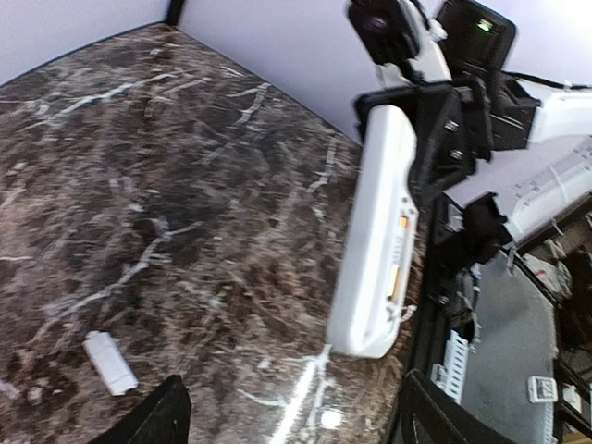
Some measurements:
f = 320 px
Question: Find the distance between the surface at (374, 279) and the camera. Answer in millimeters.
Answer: 129 millimeters.

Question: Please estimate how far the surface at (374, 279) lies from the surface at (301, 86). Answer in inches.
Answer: 24.4 inches.

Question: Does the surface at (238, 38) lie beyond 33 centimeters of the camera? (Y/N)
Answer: Y.

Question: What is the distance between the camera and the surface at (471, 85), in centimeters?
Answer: 17.7 centimeters.

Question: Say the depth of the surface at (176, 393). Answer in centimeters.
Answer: 8.0 centimeters.

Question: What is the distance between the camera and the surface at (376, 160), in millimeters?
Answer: 147 millimeters.

